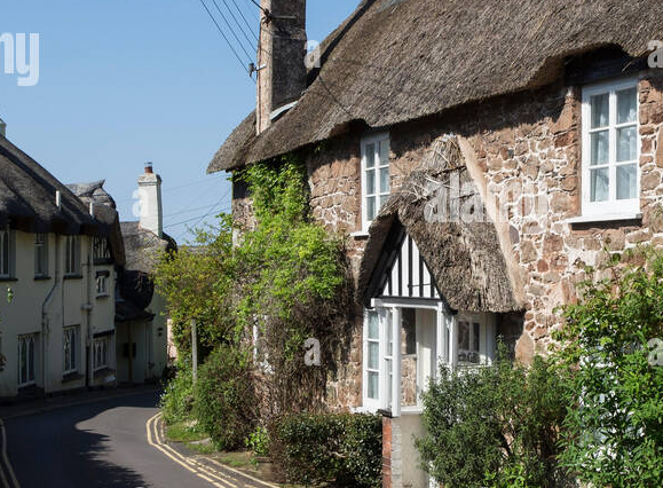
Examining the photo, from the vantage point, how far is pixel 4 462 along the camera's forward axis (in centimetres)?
1892

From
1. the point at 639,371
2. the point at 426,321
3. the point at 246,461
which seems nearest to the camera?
the point at 639,371

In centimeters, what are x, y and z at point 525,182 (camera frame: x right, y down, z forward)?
(221, -70, 1225)

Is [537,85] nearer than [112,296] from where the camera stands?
Yes

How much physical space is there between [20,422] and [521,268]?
17.6m

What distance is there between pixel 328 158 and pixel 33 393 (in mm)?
19428

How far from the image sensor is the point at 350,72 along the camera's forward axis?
18408 mm

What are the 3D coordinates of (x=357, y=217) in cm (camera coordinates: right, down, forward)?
(42, -42, 1699)

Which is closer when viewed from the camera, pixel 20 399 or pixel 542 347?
pixel 542 347

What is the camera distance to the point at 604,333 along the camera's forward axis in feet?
31.5

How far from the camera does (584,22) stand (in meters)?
11.3

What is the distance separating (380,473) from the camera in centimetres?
1479

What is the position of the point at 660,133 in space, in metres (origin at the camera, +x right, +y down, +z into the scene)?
(3.10, -1.05, 10.00)

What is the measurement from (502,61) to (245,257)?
24.9 feet

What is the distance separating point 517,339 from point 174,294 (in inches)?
591

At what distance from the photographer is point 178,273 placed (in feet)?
86.8

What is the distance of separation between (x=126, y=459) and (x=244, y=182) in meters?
5.76

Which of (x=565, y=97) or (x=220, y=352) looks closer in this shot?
(x=565, y=97)

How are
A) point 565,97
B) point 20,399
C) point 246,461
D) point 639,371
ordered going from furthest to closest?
1. point 20,399
2. point 246,461
3. point 565,97
4. point 639,371

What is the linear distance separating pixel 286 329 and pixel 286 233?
172cm

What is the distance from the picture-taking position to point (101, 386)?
3991 cm

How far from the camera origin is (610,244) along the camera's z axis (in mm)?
10658

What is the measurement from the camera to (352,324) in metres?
17.2
